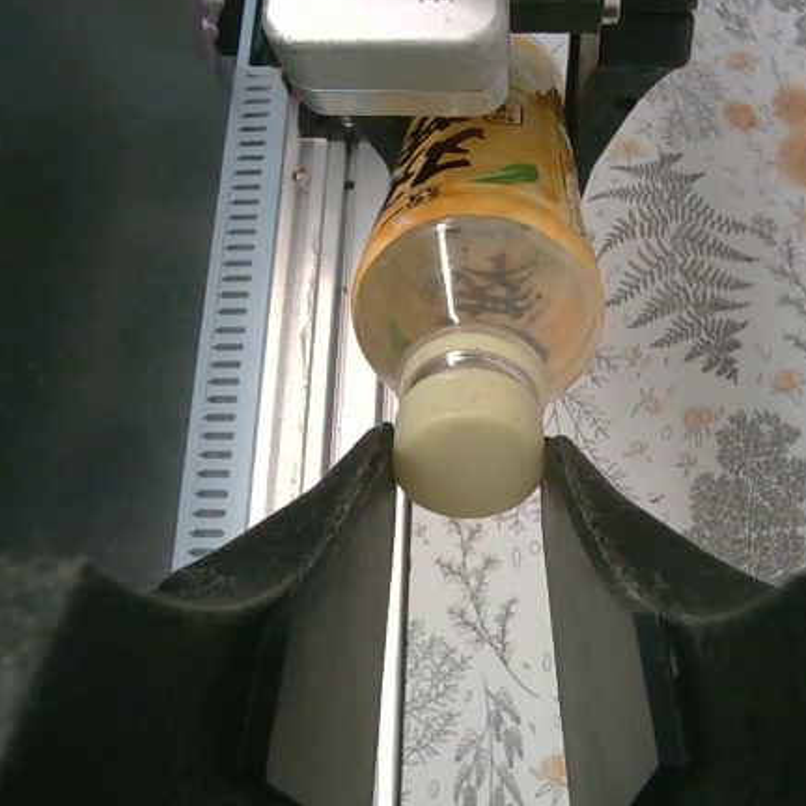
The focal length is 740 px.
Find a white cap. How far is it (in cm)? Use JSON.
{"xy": [469, 418], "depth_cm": 13.4}
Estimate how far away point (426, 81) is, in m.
0.132
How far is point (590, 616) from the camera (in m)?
0.087
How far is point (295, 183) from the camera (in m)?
0.479
